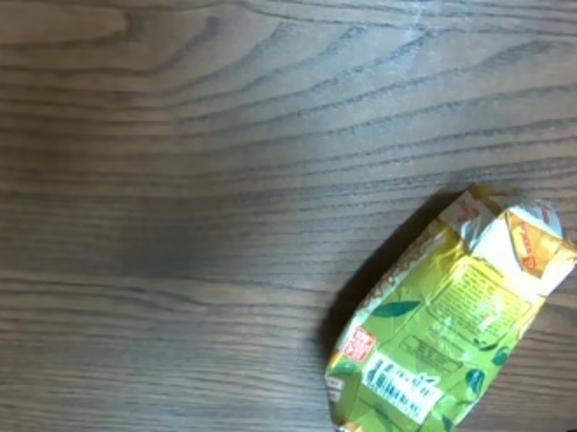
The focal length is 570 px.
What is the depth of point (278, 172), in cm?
26.8
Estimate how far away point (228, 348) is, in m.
0.299
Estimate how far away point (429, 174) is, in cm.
26.9
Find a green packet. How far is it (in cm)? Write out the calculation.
Position in the image: (441, 320)
Endpoints: (380, 282), (500, 367)
Size in pixels = sqrt((500 - 380)^2 + (367 - 282)^2) = 147 px
Actual size: about 6.4 cm
Distance = focal length * actual size / size in pixels = 570 * 6.4 / 147 = 24.8 cm
